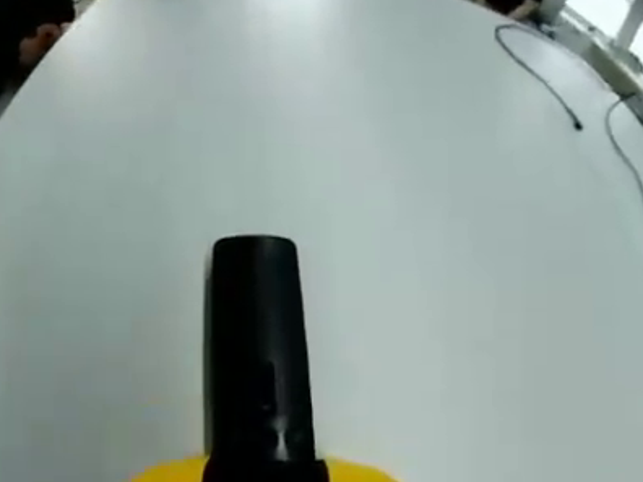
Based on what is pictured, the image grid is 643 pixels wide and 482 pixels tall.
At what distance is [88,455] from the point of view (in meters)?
0.094

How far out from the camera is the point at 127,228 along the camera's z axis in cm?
15.4

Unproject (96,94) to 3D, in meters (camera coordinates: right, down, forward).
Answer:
(-0.170, -0.126, 0.214)

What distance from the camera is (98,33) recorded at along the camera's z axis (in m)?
0.285

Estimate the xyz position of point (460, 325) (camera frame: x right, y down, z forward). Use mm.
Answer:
(70, 39, 156)

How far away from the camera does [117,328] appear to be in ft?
0.414

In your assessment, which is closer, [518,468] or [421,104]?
[518,468]

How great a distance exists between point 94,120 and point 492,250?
27.4cm

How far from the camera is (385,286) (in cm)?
16.0

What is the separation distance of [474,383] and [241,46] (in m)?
0.308

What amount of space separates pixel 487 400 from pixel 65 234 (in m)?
0.231

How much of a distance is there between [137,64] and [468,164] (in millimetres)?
278

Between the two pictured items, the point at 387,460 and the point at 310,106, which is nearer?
the point at 387,460

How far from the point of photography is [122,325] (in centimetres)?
12.8

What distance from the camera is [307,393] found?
0.115 metres

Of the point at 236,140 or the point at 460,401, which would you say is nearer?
the point at 460,401

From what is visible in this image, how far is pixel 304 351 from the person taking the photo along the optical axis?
125mm

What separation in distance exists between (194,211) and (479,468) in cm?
18.7

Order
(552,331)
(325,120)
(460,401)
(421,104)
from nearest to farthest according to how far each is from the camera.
(460,401)
(552,331)
(325,120)
(421,104)

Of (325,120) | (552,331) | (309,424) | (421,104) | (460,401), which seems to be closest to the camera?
(309,424)

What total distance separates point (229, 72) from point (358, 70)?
10.6cm

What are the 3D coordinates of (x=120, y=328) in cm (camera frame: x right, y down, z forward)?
(-8.6, 3.6, 12.7)

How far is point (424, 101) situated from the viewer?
0.259 m
